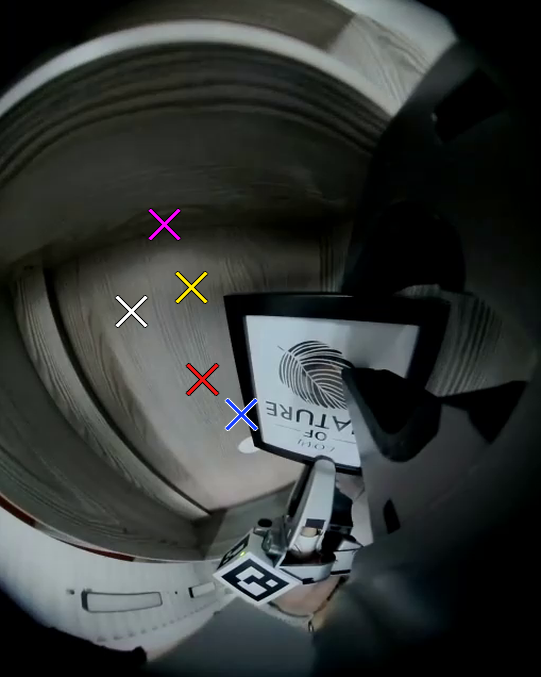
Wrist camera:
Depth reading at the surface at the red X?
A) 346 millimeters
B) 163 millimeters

B) 163 millimeters

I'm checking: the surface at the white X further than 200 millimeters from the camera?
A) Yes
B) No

B) No

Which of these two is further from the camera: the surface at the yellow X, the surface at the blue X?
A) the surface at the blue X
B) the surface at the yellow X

A) the surface at the blue X

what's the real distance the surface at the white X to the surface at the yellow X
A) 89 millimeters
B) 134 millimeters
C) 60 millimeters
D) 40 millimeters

C) 60 millimeters

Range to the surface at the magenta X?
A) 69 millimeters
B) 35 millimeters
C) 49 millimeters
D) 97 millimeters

D) 97 millimeters

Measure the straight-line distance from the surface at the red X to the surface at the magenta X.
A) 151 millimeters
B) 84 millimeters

A) 151 millimeters

